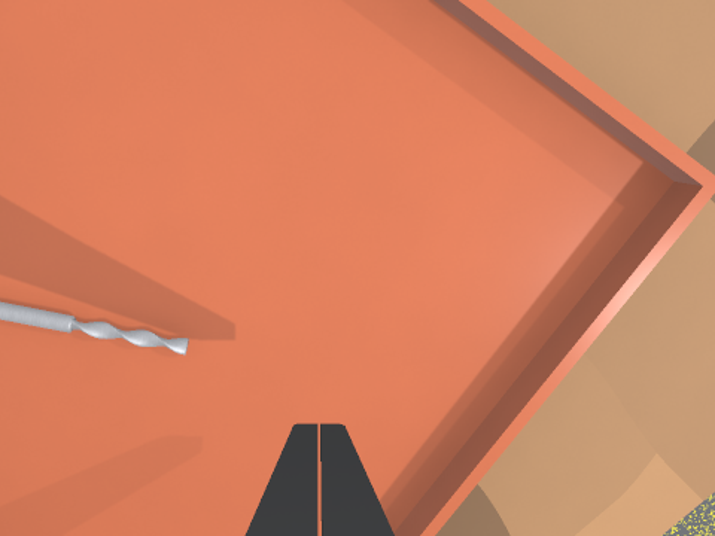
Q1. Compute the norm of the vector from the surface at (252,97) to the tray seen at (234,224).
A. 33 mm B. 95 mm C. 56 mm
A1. A.

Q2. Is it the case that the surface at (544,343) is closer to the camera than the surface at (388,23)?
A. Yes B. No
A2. B.

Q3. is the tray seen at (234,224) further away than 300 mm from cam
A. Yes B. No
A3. B.

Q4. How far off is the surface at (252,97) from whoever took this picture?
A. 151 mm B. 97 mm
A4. A.

